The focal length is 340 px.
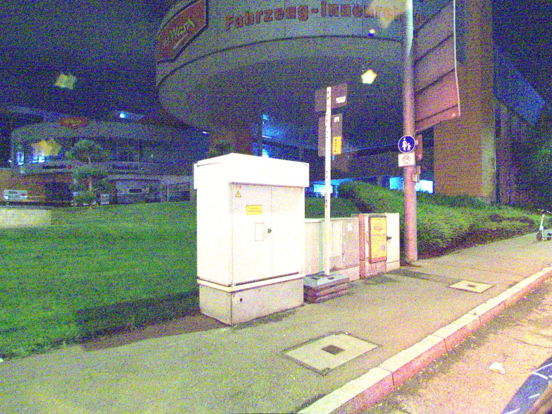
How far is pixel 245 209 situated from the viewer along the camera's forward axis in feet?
13.2

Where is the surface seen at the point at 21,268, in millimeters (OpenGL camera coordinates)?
(-3580, -833, -4737)

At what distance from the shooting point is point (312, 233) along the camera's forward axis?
5.44 meters

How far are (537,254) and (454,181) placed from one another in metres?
17.2

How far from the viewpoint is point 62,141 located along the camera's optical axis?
177ft

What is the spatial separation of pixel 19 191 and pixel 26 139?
31.2 feet

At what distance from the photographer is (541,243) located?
41.3ft

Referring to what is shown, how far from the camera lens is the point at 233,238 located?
390cm

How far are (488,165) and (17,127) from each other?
60.1m

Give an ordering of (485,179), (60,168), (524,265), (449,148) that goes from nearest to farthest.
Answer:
(524,265) < (485,179) < (449,148) < (60,168)

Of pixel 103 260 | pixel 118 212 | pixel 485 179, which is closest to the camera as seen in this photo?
pixel 103 260

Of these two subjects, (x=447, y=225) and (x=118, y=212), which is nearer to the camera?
(x=447, y=225)

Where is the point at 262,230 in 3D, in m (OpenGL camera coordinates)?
(-0.17, -0.28, -4.22)

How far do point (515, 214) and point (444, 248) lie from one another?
1317cm

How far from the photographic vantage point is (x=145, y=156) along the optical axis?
5930cm

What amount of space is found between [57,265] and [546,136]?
3680cm

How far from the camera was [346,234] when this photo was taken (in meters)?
6.13

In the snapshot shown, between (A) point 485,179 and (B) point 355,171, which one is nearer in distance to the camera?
(A) point 485,179

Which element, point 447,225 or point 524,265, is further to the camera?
point 447,225

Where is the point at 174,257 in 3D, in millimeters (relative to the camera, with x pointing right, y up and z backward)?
(-1873, -901, -6297)

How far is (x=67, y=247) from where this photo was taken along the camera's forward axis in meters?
5.75

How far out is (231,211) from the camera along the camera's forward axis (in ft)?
12.9

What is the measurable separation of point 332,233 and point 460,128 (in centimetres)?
2375
